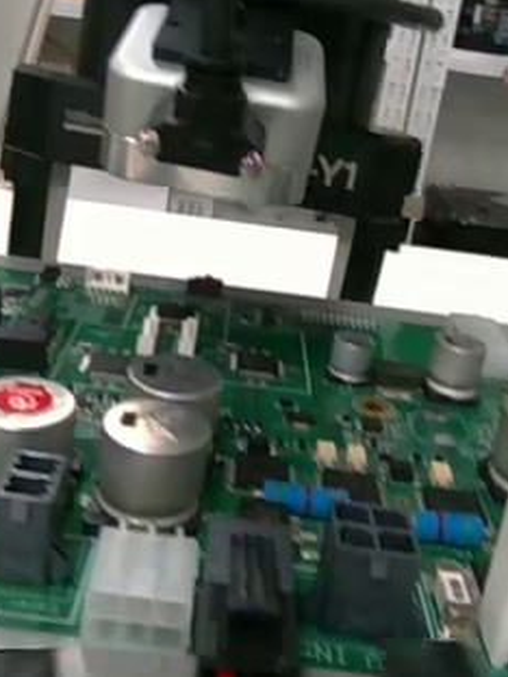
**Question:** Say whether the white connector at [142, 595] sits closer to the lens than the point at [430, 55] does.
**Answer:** yes

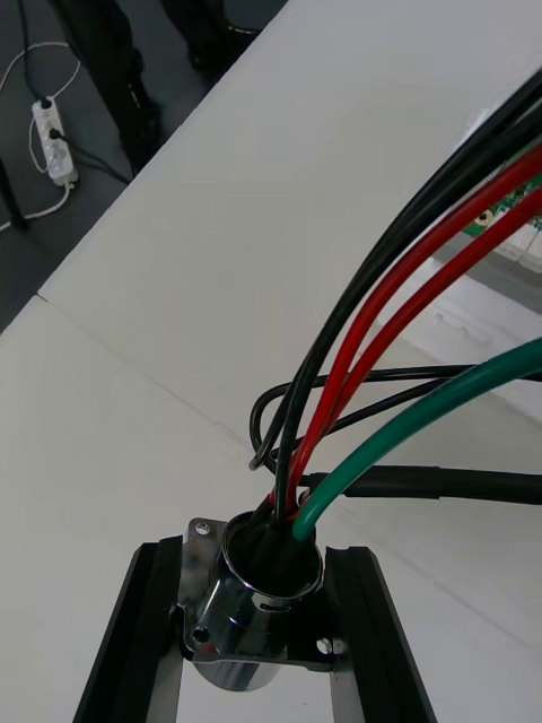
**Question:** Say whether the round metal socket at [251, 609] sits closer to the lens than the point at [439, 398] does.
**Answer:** no

